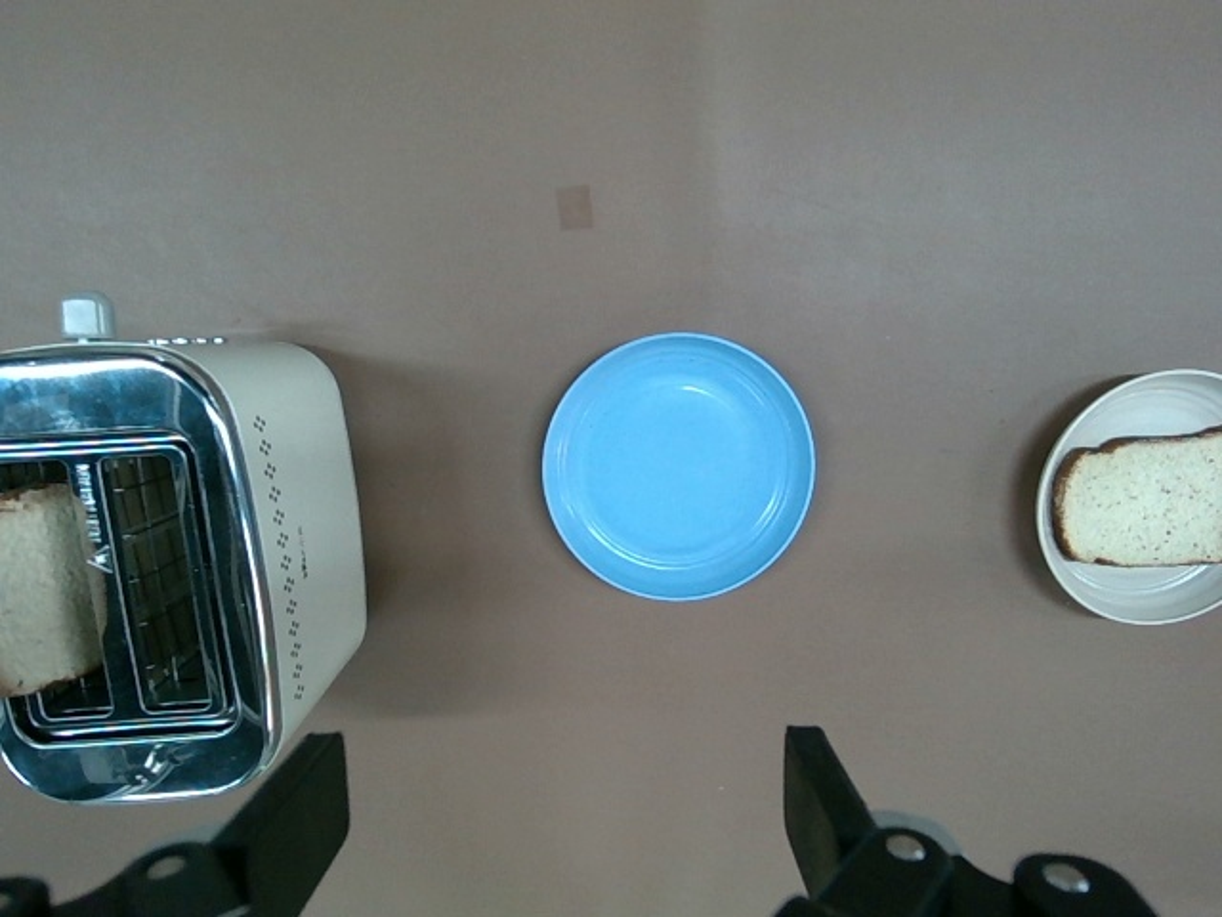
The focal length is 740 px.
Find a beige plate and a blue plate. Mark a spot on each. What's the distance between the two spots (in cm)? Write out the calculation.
Beige plate: at (1131, 597), depth ≈ 57.5 cm
Blue plate: at (678, 469), depth ≈ 55.2 cm
Offset in the image plane ≈ 37.1 cm
Depth offset = 57.5 - 55.2 = 2.3 cm
Total distance = sqrt(offset in the image plane^2 + depth offset^2) = sqrt(37.1^2 + 2.3^2) = 37.2 cm
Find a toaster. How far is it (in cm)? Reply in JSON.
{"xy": [163, 575], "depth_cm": 39.5}
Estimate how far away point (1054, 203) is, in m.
0.531
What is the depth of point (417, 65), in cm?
50.1
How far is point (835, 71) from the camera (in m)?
0.510
